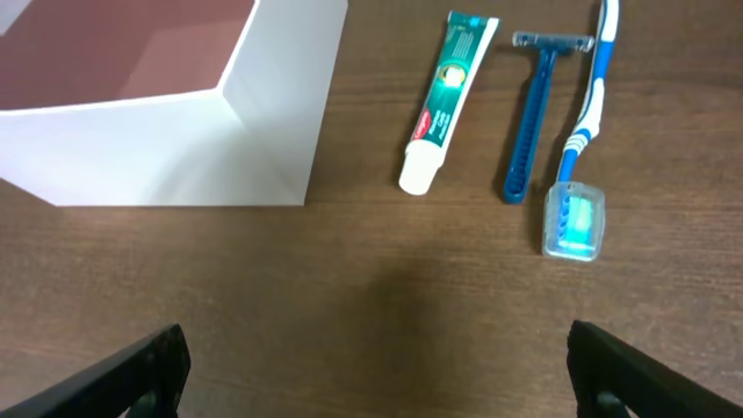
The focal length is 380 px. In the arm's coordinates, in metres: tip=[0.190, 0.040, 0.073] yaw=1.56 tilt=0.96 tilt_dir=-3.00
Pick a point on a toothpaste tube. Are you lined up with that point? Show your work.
Toothpaste tube: pixel (470, 30)
Going straight down, the gripper lands at: (408, 379)
Gap right in the picture ~ 0.053 m
Gap up in the picture ~ 0.210 m
Picture right, in the arm's axes = (cos(yaw), sin(yaw)) = (cos(1.56), sin(1.56)) = (0.011, 1.000)
Picture up, in the arm's axes = (-sin(yaw), cos(yaw)) = (-1.000, 0.011)
Move = gap right * picture right + gap up * picture up = 0.053 * (0.011, 1.000) + 0.210 * (-1.000, 0.011) = (-0.209, 0.055) m
Goal = tip + move = (0.190, 0.040) + (-0.209, 0.055) = (-0.019, 0.095) m
Distance to move = sqrt((-0.209)**2 + 0.055**2) = 0.216 m
Lined up (within 0.02 m)? 0.216 >= 0.02, so no
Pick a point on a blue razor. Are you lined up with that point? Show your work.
Blue razor: pixel (555, 45)
Going straight down, the gripper lands at: (408, 379)
Gap right in the picture ~ 0.098 m
Gap up in the picture ~ 0.179 m
Picture right, in the arm's axes = (cos(yaw), sin(yaw)) = (cos(1.56), sin(1.56)) = (0.011, 1.000)
Picture up, in the arm's axes = (-sin(yaw), cos(yaw)) = (-1.000, 0.011)
Move = gap right * picture right + gap up * picture up = 0.098 * (0.011, 1.000) + 0.179 * (-1.000, 0.011) = (-0.178, 0.100) m
Goal = tip + move = (0.190, 0.040) + (-0.178, 0.100) = (0.012, 0.140) m
Distance to move = sqrt((-0.178)**2 + 0.100**2) = 0.204 m
Lined up (within 0.02 m)? 0.204 >= 0.02, so no
